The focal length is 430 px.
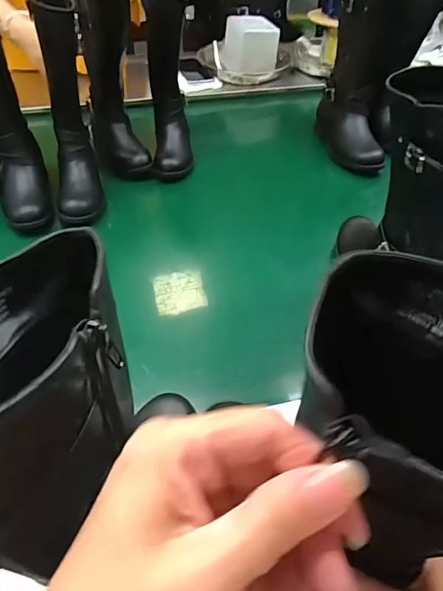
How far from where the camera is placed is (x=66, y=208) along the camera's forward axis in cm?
70.5

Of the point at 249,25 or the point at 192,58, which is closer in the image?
the point at 249,25

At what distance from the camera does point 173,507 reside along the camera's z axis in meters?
0.139

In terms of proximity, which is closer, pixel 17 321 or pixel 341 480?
pixel 341 480

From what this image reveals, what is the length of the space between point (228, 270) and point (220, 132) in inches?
20.40

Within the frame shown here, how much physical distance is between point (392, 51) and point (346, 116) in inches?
5.18

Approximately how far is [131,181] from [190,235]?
16.1 cm

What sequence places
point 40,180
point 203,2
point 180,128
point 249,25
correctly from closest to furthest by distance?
point 40,180 < point 180,128 < point 249,25 < point 203,2

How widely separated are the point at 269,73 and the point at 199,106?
19.5 centimetres

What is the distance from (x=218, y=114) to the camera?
1183 mm

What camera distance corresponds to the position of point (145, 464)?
0.471 ft

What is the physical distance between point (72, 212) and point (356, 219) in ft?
1.502

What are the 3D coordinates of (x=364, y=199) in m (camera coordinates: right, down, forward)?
(0.291, -0.196, 0.877)

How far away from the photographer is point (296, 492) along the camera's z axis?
0.137 m

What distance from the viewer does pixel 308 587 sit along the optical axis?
5.53 inches

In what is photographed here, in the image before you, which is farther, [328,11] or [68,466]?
[328,11]

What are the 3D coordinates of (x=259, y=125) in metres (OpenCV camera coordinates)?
(0.112, -0.502, 1.270)

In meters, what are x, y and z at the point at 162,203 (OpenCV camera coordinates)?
(-0.120, -0.188, 0.883)

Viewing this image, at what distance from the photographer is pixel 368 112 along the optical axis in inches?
33.14

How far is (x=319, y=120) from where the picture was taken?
0.934m

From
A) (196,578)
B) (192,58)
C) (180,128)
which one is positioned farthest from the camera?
(192,58)

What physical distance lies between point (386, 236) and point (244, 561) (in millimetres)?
505

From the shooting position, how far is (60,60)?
0.648m
